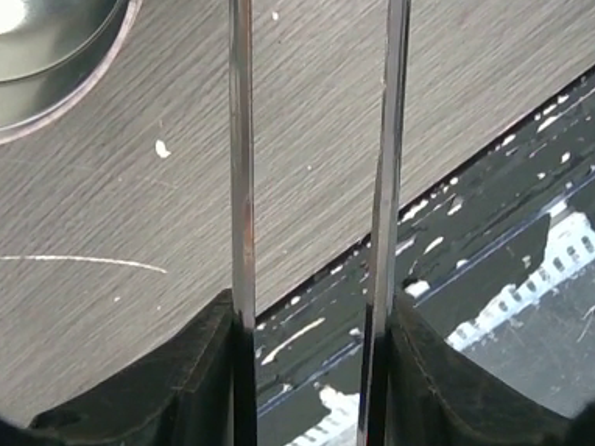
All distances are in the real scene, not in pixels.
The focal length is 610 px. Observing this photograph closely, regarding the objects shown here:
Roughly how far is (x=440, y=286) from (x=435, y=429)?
312 millimetres

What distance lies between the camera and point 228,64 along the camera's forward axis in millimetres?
269

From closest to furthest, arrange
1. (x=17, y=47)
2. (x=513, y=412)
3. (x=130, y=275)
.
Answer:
(x=513, y=412) → (x=17, y=47) → (x=130, y=275)

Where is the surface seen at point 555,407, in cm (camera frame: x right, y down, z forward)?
(20.9, 14.9, 48.3)

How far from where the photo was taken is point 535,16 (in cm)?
28.8

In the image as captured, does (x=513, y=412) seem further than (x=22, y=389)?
No

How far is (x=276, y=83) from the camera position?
280mm

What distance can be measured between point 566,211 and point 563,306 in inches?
3.30

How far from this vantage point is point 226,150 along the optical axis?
0.293 metres

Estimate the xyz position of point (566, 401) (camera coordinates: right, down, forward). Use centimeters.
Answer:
(21.7, 14.4, 48.2)

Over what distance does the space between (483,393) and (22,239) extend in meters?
0.266

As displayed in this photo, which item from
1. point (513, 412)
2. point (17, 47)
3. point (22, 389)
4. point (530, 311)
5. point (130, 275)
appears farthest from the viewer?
point (530, 311)

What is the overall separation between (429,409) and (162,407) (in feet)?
0.112

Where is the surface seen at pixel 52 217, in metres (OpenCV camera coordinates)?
(-0.116, -0.003, 0.294)

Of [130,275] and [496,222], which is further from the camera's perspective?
[496,222]

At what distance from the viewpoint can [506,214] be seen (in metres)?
0.355

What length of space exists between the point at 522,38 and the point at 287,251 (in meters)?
0.161

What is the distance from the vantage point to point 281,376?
15.44 inches

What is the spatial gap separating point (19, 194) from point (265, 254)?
0.125 m

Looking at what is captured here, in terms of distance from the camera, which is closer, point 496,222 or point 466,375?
point 466,375

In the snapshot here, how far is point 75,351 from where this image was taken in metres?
0.344

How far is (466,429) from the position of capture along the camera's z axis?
0.064 m

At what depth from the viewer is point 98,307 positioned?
330 millimetres
